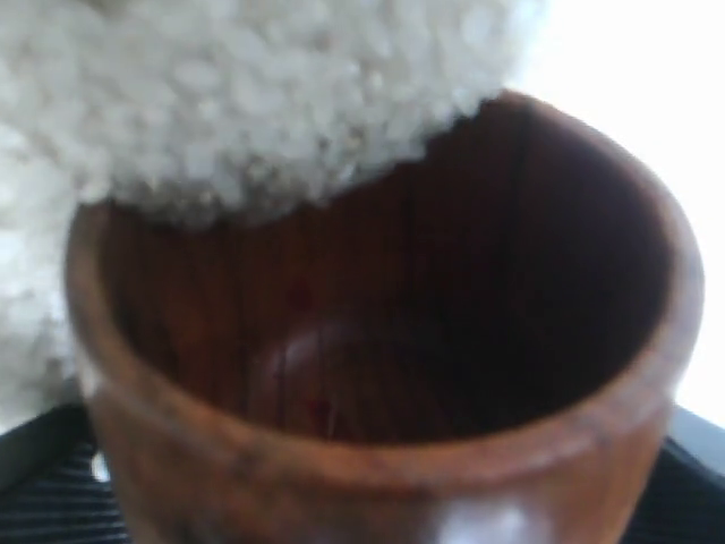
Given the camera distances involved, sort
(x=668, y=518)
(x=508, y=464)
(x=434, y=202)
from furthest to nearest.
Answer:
(x=434, y=202) → (x=668, y=518) → (x=508, y=464)

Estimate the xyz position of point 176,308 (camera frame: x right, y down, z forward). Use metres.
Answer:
(-0.029, 0.009, 0.089)

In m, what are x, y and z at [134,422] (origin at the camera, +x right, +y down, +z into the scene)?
(-0.023, 0.017, 0.056)

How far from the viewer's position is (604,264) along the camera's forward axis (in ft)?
0.278

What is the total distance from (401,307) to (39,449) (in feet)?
0.223

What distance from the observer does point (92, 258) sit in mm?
67

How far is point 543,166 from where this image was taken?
9.1 cm

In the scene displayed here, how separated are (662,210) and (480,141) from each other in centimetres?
3.2

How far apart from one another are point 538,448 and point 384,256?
0.204ft

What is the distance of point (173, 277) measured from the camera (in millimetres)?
88

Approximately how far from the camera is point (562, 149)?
0.286 feet

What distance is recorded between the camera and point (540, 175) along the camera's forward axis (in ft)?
0.301

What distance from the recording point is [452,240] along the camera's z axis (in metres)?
0.107

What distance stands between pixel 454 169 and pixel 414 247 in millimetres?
18

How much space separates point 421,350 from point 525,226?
0.035m

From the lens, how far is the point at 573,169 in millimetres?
86

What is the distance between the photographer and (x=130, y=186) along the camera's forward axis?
7.8 cm

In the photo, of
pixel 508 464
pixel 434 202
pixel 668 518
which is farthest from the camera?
pixel 434 202

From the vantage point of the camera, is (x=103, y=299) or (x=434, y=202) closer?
(x=103, y=299)

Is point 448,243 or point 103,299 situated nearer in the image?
point 103,299

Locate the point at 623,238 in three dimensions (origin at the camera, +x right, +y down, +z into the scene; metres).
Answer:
(0.037, -0.002, 0.080)

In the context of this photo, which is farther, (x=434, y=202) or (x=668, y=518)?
(x=434, y=202)
